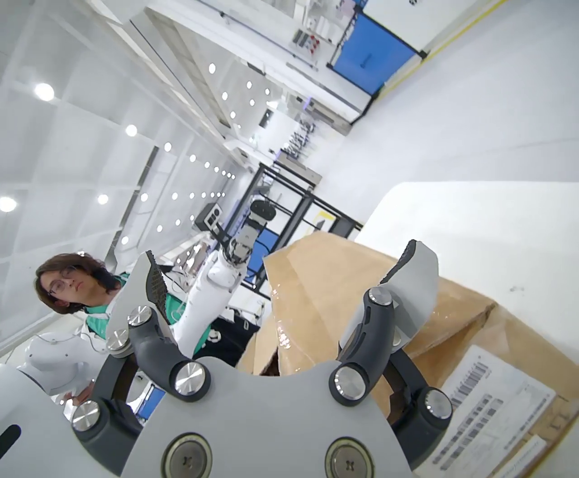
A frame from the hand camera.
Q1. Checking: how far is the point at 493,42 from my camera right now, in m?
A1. 1.451

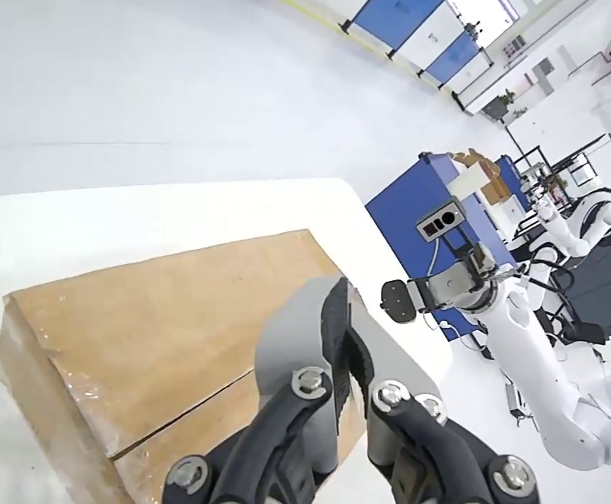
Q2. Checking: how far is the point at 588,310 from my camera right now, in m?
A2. 4.083

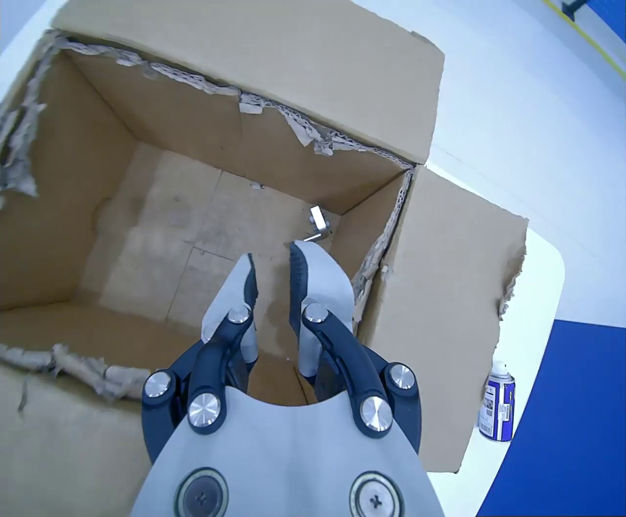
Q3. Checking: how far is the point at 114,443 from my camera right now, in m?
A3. 0.132

